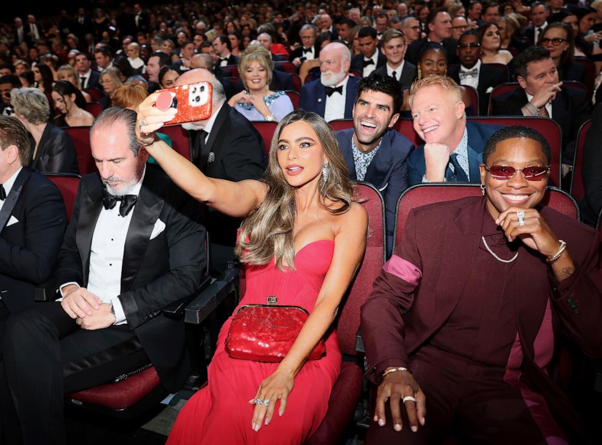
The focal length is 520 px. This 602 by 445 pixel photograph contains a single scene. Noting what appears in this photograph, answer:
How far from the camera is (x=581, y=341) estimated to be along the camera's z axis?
153 centimetres

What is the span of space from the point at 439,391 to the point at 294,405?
17.6 inches

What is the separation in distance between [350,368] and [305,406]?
0.98 feet

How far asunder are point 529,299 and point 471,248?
23 cm

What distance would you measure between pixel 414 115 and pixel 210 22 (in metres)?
11.2

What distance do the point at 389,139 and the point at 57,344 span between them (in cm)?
174

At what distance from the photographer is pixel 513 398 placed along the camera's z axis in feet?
4.99

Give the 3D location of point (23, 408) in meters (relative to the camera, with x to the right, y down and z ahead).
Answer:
(-0.96, 0.65, 1.79)

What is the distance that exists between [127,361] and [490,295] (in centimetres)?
129

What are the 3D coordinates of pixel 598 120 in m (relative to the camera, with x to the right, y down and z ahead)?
(1.34, -0.46, 2.33)

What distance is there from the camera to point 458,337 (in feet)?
5.40

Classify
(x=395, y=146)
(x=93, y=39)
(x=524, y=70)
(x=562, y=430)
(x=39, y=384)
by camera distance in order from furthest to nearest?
(x=93, y=39) > (x=524, y=70) > (x=395, y=146) > (x=39, y=384) > (x=562, y=430)

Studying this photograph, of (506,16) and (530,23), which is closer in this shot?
(506,16)

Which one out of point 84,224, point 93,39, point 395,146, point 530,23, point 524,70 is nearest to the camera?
point 84,224

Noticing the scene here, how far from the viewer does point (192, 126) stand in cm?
313

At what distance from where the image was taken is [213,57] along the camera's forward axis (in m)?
7.37

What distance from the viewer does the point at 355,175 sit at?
2.61 meters

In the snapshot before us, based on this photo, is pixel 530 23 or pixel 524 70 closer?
pixel 524 70

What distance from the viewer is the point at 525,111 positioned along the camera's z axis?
3.28 m

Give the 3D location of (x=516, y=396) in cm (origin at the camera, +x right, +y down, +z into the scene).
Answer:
(63, 51, 152)

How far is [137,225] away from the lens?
2.05 metres

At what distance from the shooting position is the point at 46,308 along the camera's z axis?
1981 millimetres

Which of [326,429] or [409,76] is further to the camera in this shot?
[409,76]
